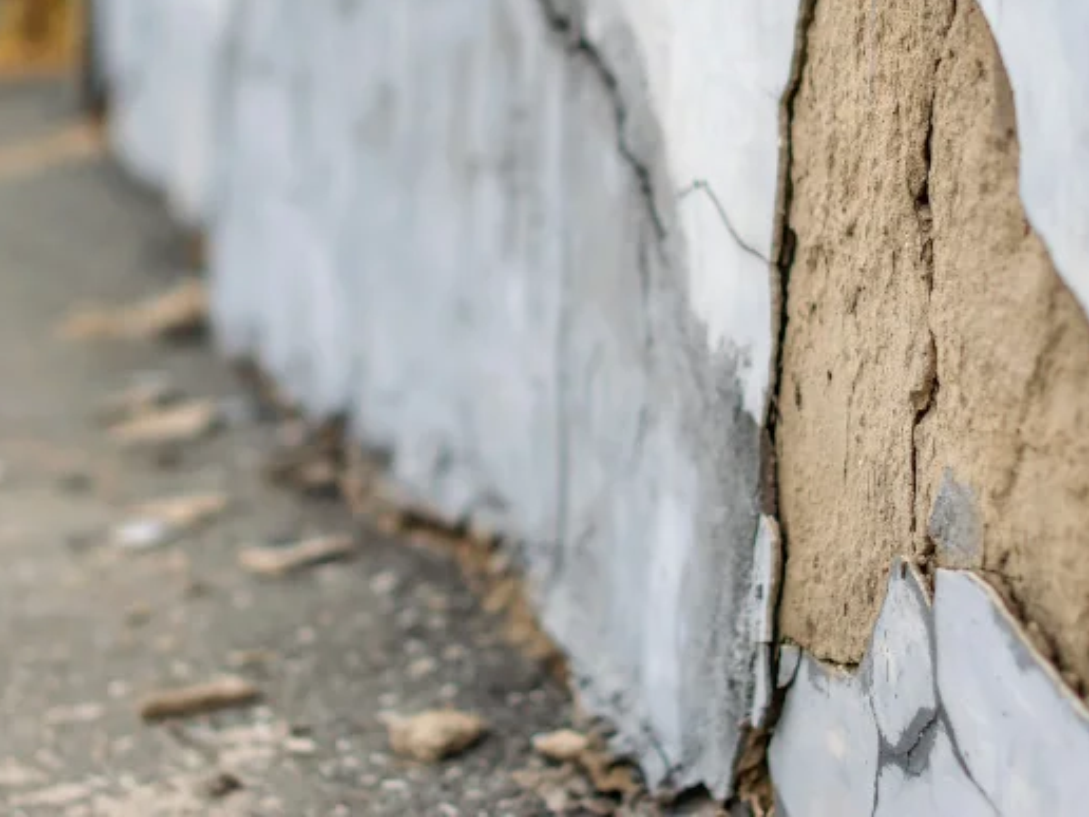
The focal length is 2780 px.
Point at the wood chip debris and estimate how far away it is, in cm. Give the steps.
Pixel: (142, 317)
Endpoints: (60, 332), (205, 305)
Apparent size = √((205 − 60)² + (332 − 305)²) = 147 px
Physical size ≈ 8.1 cm
Depth = focal length × physical size ÷ apparent size = 2780 × 8.1 ÷ 147 = 153.2 cm
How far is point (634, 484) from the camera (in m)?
1.042
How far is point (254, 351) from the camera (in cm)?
143.3
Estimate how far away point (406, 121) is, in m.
1.232
